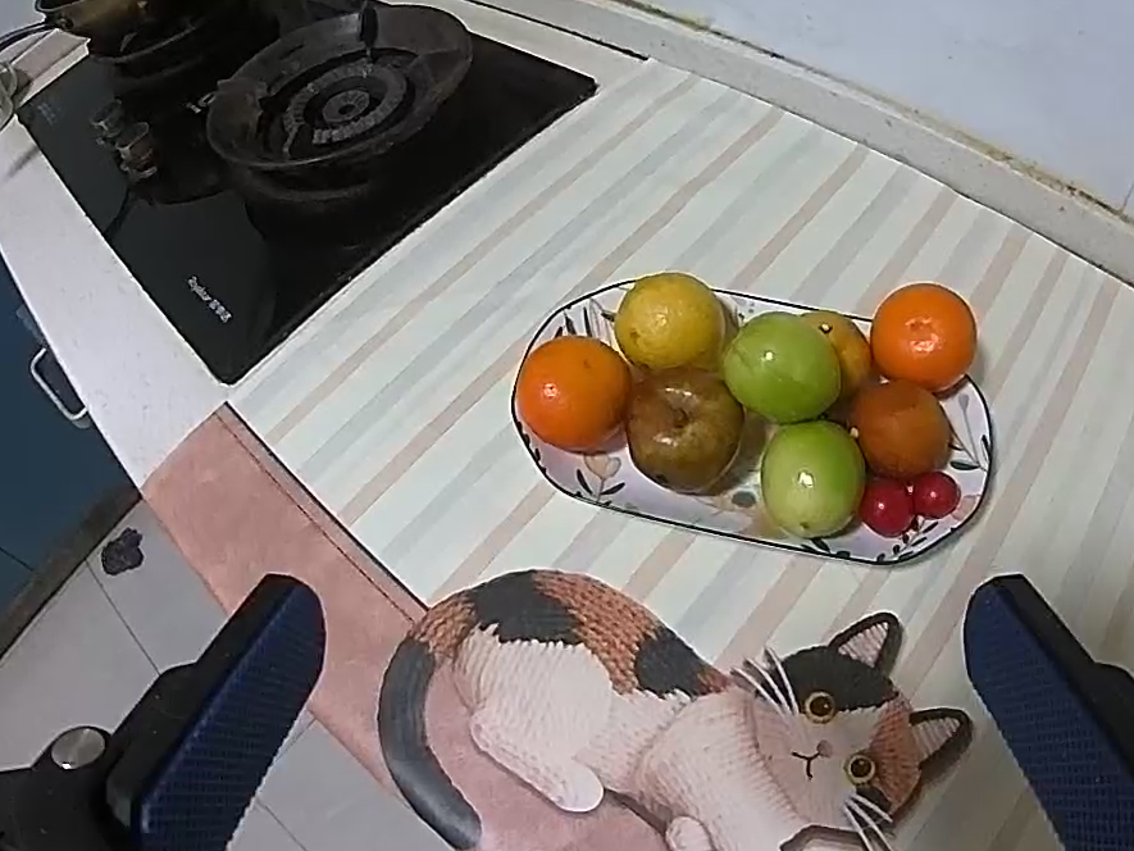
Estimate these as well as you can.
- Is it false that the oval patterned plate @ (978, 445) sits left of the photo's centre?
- Yes.
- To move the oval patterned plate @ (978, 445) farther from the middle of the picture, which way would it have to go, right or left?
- Right.
